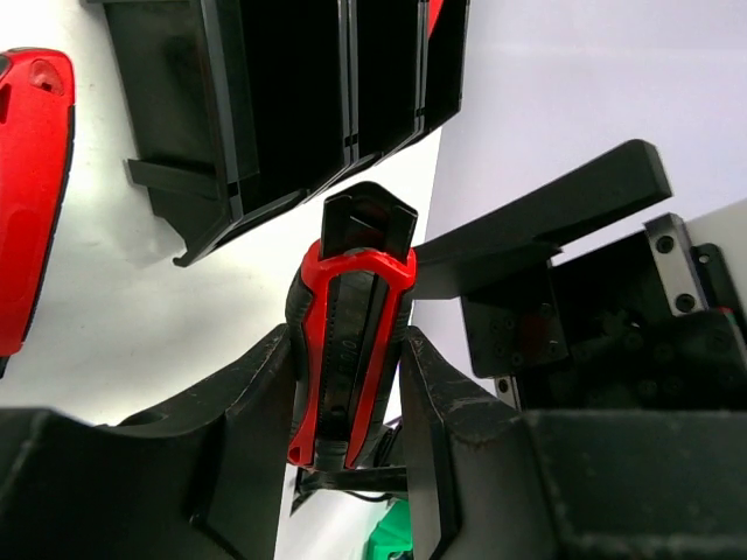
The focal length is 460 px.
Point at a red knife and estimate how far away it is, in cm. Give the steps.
Location: (29, 187)
Opposite edges: (37, 48), (37, 299)
Span in pixels = 299 - 48 = 251 px
Actual span ≈ 11.2 cm
Depth = focal length × actual span / span in pixels = 460 × 11.2 / 251 = 20.5 cm
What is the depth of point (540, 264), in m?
0.182
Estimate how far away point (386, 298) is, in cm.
11.5
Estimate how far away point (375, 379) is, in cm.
13.2
